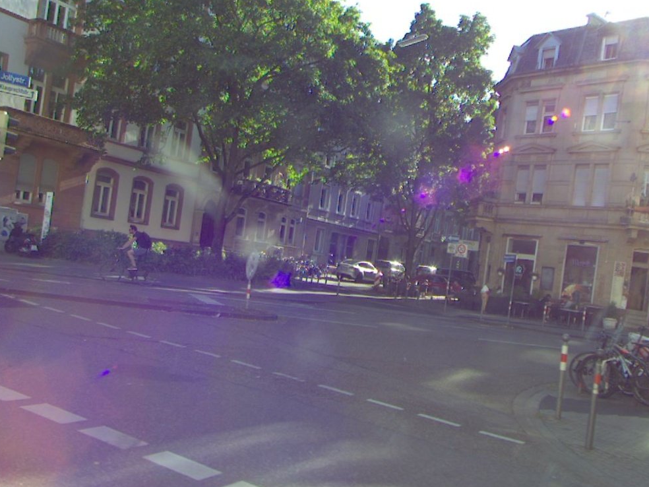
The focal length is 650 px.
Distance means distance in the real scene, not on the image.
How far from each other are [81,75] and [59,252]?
785 cm

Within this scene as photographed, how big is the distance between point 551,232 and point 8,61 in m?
26.9

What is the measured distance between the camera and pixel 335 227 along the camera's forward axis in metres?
53.1

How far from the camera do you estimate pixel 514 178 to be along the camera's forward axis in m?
35.6

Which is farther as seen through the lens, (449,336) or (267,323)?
(449,336)

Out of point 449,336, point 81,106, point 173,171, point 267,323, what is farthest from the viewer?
point 173,171

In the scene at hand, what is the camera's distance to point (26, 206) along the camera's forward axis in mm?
29915

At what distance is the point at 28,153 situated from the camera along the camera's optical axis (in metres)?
29.9

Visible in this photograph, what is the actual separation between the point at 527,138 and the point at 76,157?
76.1 ft

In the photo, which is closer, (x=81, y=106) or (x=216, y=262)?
(x=81, y=106)

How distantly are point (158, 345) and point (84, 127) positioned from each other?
61.8 ft

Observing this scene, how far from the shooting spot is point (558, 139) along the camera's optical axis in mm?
33795

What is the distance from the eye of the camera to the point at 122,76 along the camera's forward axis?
2508 cm

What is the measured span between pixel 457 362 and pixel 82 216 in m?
25.2

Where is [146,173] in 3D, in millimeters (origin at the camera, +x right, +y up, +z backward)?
(-9762, 3692, -35973)

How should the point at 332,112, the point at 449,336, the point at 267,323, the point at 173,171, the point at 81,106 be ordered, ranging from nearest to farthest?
the point at 267,323, the point at 449,336, the point at 332,112, the point at 81,106, the point at 173,171

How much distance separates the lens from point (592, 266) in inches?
1411

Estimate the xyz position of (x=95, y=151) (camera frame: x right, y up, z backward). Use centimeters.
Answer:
(-1103, 426, -3159)

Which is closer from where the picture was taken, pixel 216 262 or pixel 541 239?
pixel 216 262

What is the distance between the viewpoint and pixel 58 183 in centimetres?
3141

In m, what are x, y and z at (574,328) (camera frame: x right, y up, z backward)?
(11.02, -3.60, -28.44)

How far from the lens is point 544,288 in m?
33.1

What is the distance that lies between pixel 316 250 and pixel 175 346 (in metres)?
42.6
